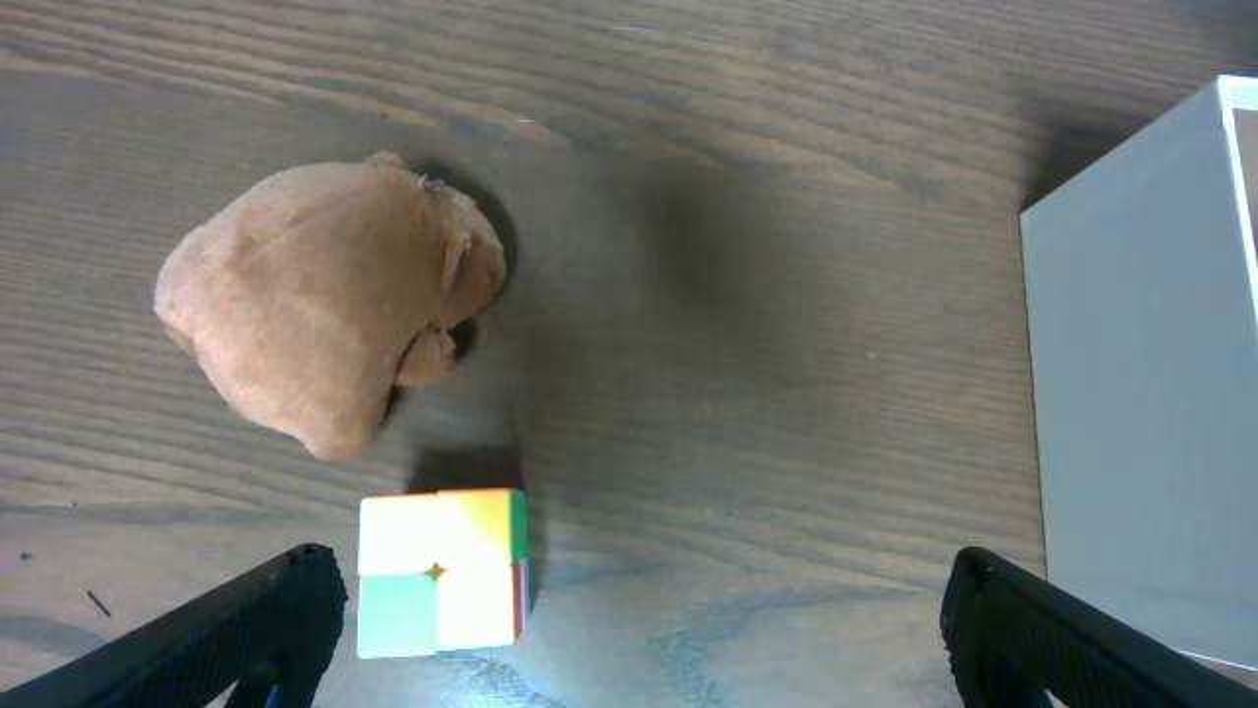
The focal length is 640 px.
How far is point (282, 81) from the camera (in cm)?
29.8
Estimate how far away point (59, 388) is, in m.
0.259
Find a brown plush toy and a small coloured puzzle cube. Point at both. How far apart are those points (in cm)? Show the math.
Brown plush toy: pixel (321, 284), depth ≈ 19.2 cm
Small coloured puzzle cube: pixel (443, 541), depth ≈ 20.6 cm
Gap in the image plane ≈ 8.8 cm
Depth gap = 20.6 − 19.2 = 1.4 cm
Distance = √(gap in the image plane² + depth gap²) = √(8.8² + 1.4²) = 8.9 cm
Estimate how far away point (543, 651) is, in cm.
24.8
